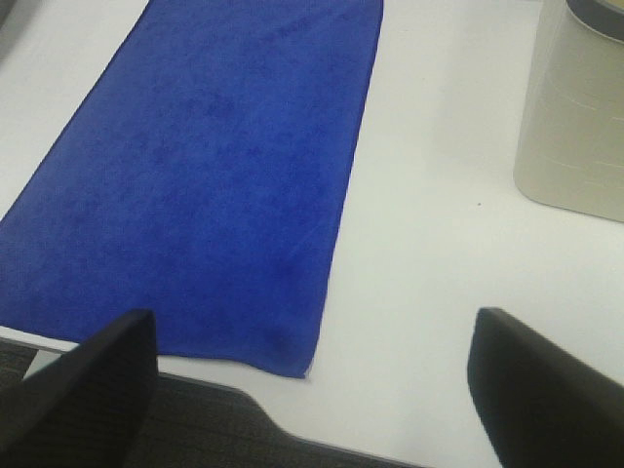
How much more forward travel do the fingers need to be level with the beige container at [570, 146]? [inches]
The approach depth from the fingertips to the beige container at [570, 146] is about 11.8 inches.
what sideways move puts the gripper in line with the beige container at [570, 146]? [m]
Taken left-right from the claw, the beige container at [570, 146] is located 0.222 metres to the right.
